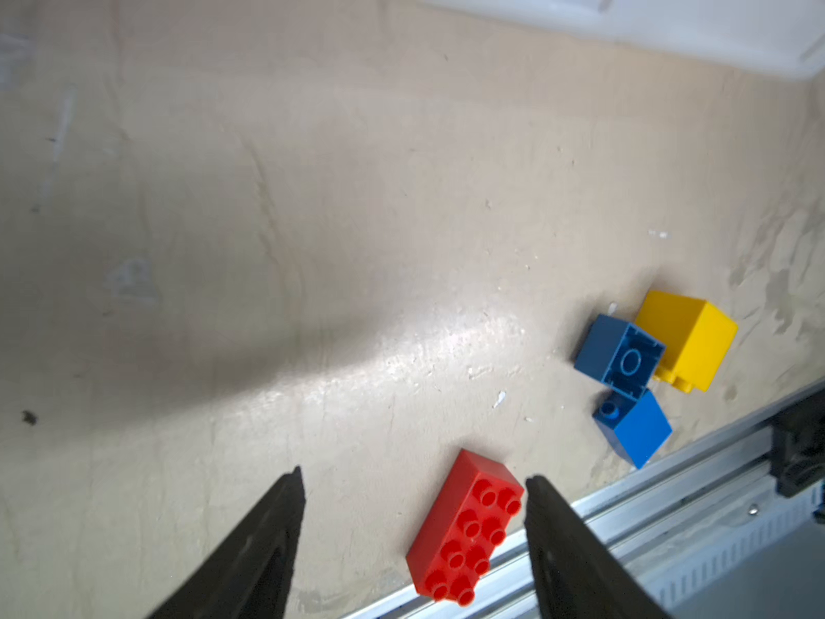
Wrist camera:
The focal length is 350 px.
How far is the yellow brick at 695,331 from where the fingertips are?

Roughly 16.9 centimetres.

Would you say the end effector should go up or down, in its camera view, to point directly at the small red lego at 479,501?

Down.

How far left or right of the fingertips is the small red lego at 479,501?

3.3 centimetres right.

Moving forward 5.3 centimetres along where it's aimed, does the hand stay short of the blue lego at 620,355? Reply YES or NO.

YES.

How far does the arm still need to advance before the fingertips are even with the small red lego at 479,501?

Roughly 4.5 centimetres.

